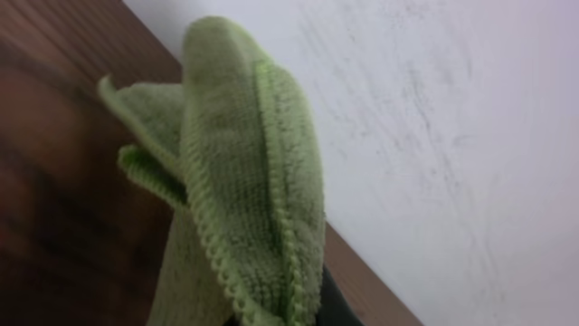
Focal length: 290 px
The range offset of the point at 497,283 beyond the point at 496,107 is 0.216 m.
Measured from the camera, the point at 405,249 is 0.431 m away.
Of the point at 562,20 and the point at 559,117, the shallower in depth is the point at 562,20.
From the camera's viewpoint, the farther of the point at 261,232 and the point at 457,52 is the point at 457,52.
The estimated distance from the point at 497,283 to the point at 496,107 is 0.357 m.
